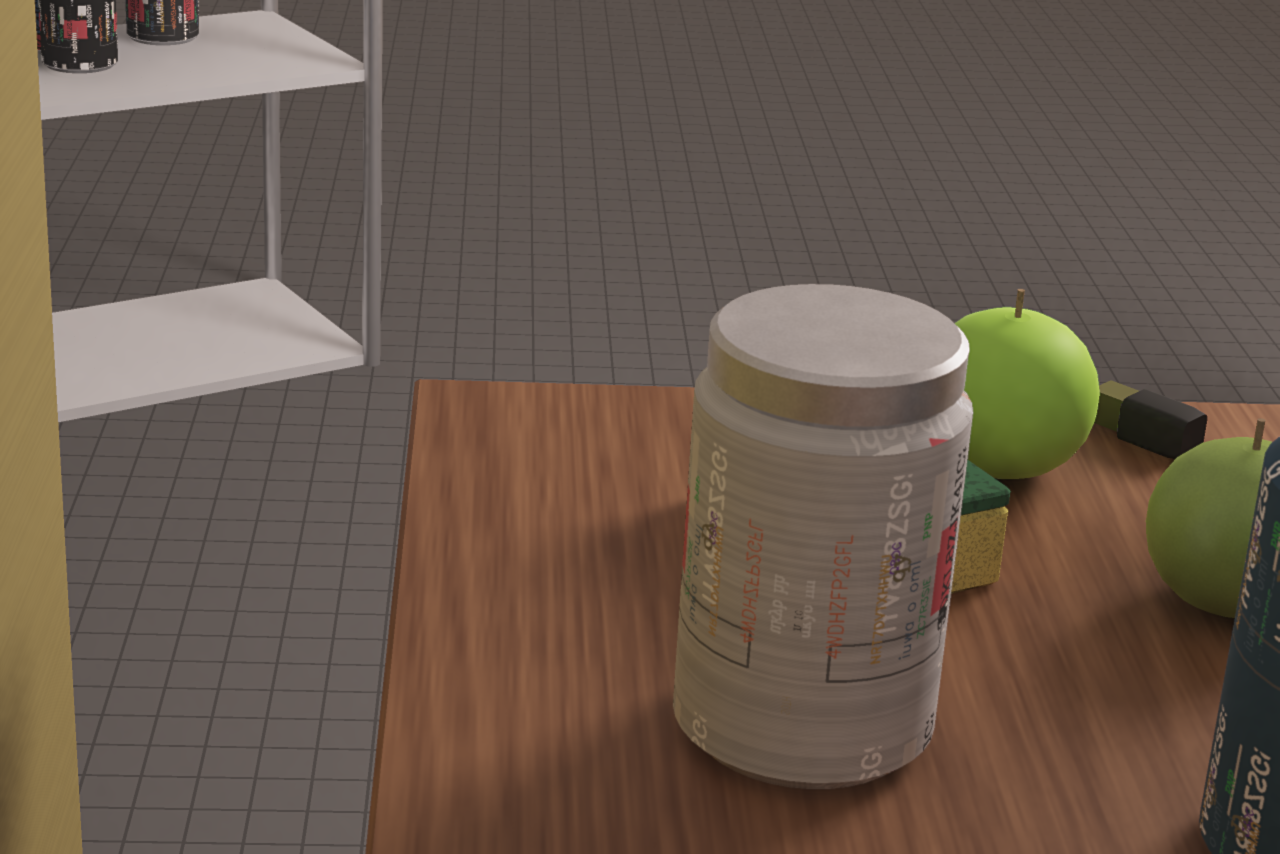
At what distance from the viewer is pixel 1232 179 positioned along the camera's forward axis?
10.620 feet

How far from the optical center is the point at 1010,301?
276.0 centimetres

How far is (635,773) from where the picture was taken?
2.132 ft

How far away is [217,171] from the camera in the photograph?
304.0 cm

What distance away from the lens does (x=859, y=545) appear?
609 millimetres

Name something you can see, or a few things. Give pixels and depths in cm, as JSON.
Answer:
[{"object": "jar", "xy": [821, 533], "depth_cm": 60.8}]

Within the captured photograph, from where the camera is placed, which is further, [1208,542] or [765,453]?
[1208,542]

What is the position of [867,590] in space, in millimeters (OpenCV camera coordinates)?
(60, 43, 616)

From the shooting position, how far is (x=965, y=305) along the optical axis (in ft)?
8.99

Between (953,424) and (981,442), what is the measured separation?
7.83 inches

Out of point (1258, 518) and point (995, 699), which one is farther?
point (995, 699)

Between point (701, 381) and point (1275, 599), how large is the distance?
0.528ft

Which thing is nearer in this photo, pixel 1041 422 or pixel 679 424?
pixel 1041 422

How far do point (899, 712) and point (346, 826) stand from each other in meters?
1.13

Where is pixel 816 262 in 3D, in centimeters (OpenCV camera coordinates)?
(21.6, -20.1, 284.6)

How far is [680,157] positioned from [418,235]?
48.9cm

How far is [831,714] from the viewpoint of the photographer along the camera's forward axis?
2.068ft

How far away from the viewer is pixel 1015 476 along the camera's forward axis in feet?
2.70
